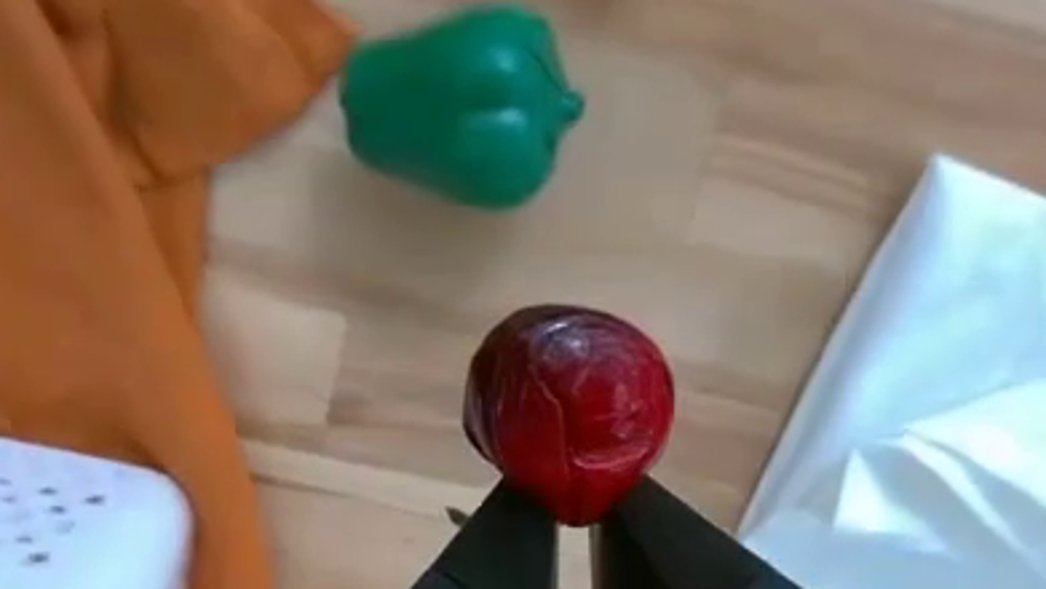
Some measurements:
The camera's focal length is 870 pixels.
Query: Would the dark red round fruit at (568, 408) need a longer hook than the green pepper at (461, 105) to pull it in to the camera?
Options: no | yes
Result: no
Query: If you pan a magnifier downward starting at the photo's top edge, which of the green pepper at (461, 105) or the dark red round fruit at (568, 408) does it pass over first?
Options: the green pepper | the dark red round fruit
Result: the green pepper
